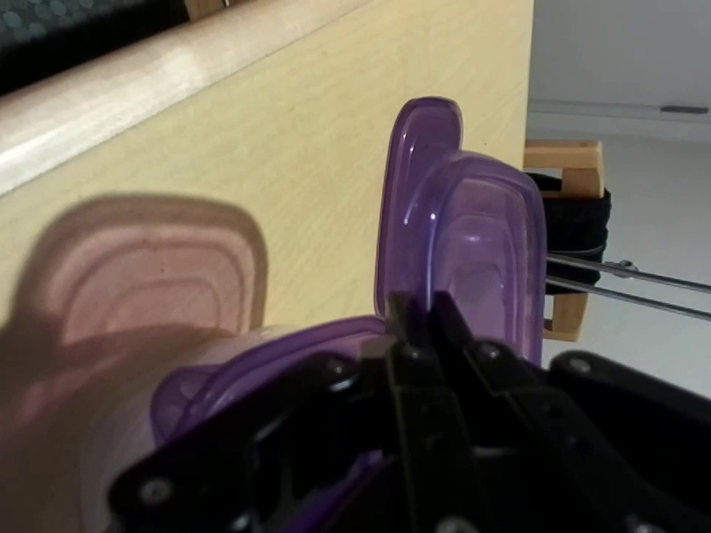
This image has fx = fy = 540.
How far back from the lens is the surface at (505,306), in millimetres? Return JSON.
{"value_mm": 195}
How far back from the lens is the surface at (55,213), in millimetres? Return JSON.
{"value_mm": 217}
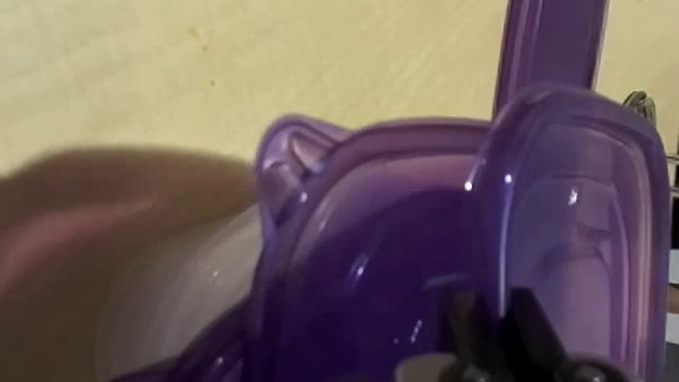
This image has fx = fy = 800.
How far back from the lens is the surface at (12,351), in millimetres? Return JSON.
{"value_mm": 234}
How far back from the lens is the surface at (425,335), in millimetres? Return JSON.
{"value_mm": 183}
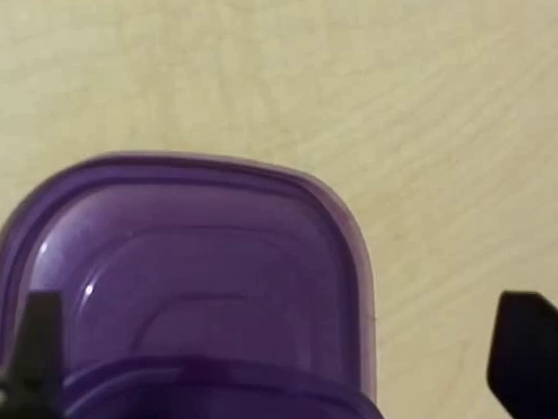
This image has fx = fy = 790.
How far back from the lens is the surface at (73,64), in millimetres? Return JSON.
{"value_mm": 220}
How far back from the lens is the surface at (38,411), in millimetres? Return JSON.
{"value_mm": 108}
